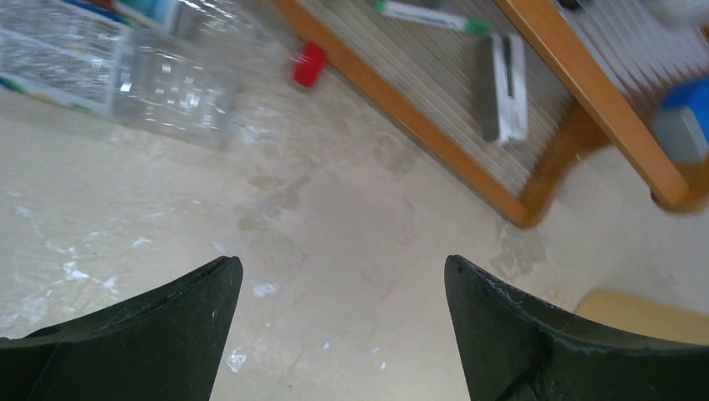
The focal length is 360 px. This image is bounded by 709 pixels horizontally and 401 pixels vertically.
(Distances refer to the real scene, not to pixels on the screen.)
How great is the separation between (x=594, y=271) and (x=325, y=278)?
39.1 cm

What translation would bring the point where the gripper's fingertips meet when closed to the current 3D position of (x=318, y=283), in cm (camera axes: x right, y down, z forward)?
(-3.2, 5.2, 19.5)

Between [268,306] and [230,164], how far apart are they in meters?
0.13

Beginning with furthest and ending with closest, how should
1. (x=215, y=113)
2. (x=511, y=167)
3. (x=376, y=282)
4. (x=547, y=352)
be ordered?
(x=511, y=167) → (x=376, y=282) → (x=215, y=113) → (x=547, y=352)

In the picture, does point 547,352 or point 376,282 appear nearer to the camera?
point 547,352

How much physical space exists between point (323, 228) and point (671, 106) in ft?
0.93

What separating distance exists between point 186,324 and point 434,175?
313 millimetres

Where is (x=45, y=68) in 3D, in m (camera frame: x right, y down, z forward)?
(-0.175, -0.076, 0.199)

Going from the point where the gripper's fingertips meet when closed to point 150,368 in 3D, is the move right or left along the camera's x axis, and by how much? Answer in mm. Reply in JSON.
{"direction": "left", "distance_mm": 42}

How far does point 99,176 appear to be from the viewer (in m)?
0.27

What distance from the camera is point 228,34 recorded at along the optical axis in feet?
0.95

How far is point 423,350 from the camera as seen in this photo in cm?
39.9

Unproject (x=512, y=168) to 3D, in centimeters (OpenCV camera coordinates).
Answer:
(17.9, -4.2, 41.7)

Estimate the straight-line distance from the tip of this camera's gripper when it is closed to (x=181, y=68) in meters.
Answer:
0.18

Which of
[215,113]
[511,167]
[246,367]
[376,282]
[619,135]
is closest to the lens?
[619,135]

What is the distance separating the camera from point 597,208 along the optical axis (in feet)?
1.59

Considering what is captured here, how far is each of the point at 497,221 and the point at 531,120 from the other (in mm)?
125

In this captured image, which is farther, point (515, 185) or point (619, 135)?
point (515, 185)

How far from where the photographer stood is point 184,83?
24.3 centimetres

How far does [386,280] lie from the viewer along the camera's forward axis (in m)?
0.37

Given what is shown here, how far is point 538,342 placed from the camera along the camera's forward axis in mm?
73

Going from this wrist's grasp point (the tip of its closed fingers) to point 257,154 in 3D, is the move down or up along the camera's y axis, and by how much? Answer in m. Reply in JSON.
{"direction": "up", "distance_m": 0.067}

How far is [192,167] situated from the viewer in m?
0.29

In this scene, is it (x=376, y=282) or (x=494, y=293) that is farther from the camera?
(x=376, y=282)

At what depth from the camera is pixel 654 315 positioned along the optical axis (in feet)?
1.38

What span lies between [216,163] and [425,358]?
30.0 cm

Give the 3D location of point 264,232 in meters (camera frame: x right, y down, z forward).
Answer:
(-0.084, 0.025, 0.319)
